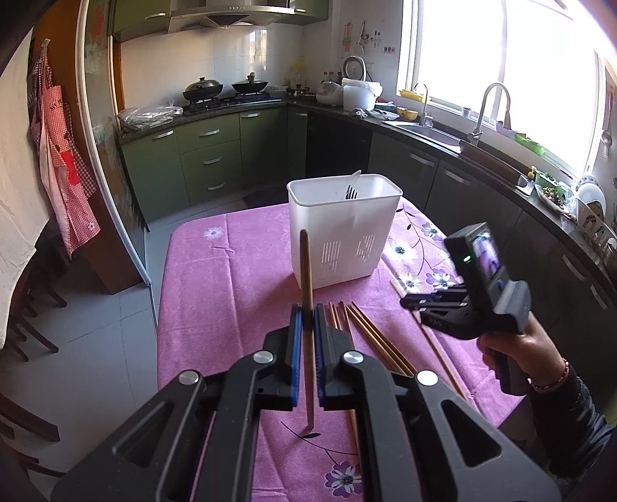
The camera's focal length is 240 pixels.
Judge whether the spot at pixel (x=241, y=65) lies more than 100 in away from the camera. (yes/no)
no

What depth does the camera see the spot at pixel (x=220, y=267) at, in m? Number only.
0.395

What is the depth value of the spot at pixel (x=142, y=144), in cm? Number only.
117.8

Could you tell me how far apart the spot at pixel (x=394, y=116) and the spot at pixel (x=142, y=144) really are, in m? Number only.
1.606

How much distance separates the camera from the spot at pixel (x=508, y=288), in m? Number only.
0.185

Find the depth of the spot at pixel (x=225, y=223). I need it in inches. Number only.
19.3

